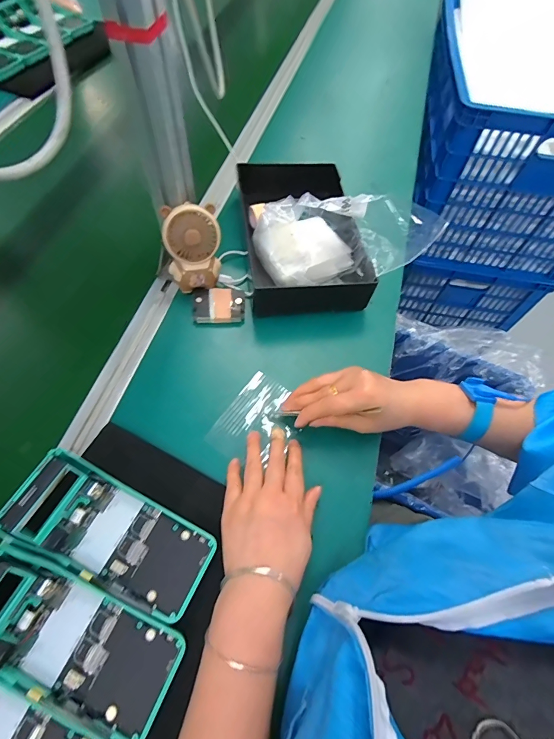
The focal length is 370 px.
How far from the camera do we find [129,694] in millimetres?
293

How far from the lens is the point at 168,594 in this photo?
1.070 ft

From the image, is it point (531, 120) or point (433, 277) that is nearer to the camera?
point (531, 120)

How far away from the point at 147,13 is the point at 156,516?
17.42 inches

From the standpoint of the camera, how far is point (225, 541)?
333 mm

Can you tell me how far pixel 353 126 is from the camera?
1.694 m

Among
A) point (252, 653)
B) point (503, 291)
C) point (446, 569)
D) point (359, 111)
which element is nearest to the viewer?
point (446, 569)

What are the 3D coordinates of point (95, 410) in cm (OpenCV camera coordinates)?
(-20.7, 4.6, 42.4)

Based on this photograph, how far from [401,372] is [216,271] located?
15.73 inches

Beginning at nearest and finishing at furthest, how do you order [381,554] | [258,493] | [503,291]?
[381,554], [258,493], [503,291]

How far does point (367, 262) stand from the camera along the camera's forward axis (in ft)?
1.634

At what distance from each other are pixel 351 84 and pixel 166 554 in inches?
75.33

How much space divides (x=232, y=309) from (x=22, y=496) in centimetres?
30.3

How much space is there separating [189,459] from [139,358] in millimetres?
148

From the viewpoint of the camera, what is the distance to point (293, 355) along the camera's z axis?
1.683 ft

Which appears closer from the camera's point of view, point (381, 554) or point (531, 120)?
point (381, 554)

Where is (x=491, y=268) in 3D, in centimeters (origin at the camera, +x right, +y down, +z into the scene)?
(58.0, -27.4, 100.7)

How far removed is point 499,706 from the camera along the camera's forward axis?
18.1 cm

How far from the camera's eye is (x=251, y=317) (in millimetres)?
500

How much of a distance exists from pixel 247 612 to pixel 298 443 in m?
0.166

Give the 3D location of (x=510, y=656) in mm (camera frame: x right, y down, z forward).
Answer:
(121, 148, 192)

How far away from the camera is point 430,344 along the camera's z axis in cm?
67.1

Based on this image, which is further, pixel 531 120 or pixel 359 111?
pixel 359 111
